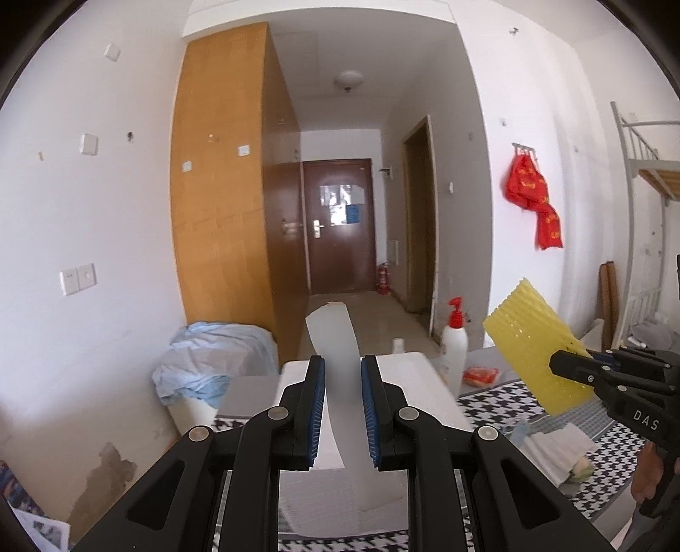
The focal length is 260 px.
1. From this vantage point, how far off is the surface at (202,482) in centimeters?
4.8 cm.
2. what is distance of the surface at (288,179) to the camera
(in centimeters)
223.0 cm.
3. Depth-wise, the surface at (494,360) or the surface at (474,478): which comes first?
The surface at (474,478).
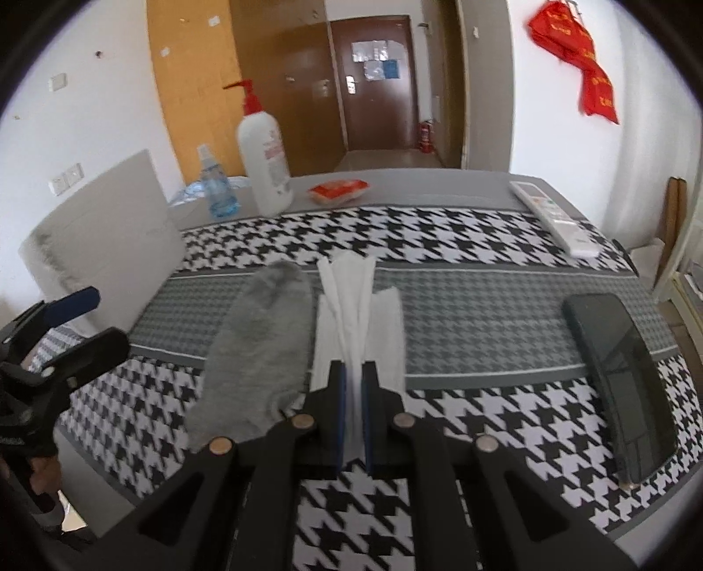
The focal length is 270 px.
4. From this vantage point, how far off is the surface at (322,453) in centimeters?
7.0 cm.
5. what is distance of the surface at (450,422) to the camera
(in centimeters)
13.5 cm.
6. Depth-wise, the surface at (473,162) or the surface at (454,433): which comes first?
The surface at (454,433).
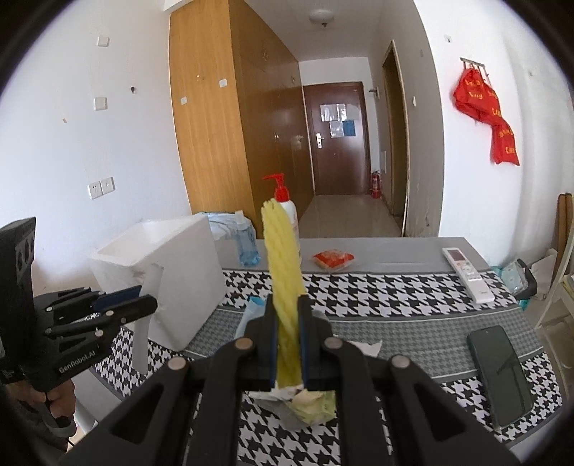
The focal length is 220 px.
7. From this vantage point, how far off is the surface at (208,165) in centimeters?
150.1 cm.
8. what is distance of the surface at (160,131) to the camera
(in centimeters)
127.0 cm.
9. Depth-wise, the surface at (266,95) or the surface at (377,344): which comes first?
The surface at (377,344).
